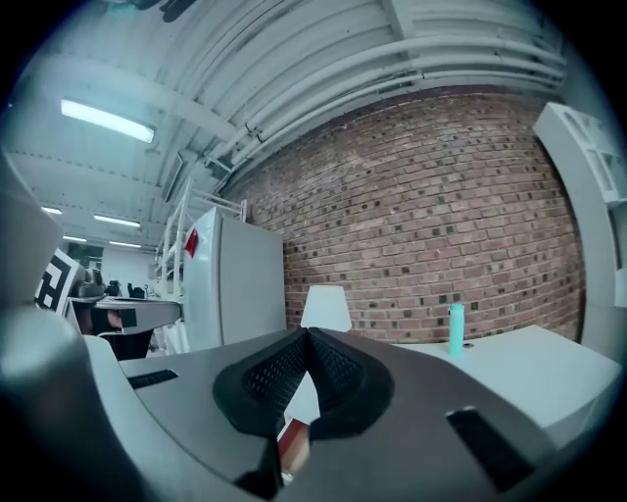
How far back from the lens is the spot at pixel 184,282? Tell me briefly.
The camera is 32.4 in from the spot at pixel 184,282.
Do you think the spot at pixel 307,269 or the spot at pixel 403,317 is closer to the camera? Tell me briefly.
Looks like the spot at pixel 403,317.
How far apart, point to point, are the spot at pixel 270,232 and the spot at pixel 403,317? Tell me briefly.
My estimate is 39.0 in.
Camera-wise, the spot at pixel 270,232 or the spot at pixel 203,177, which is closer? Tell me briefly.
The spot at pixel 270,232 is closer.
